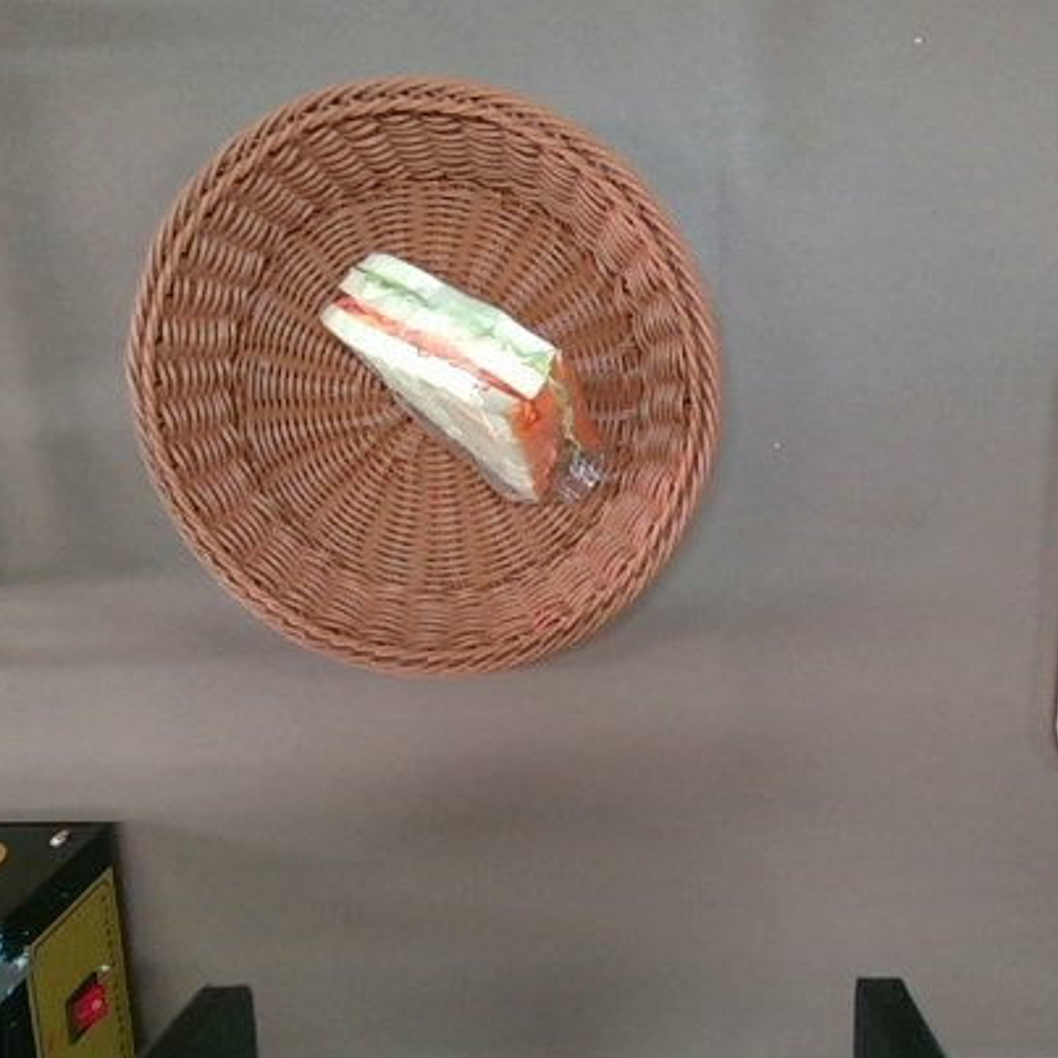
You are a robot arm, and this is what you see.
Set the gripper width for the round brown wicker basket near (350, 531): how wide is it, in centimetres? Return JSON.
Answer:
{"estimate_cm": 29.2}
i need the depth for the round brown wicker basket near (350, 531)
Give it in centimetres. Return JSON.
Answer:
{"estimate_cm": 56.7}
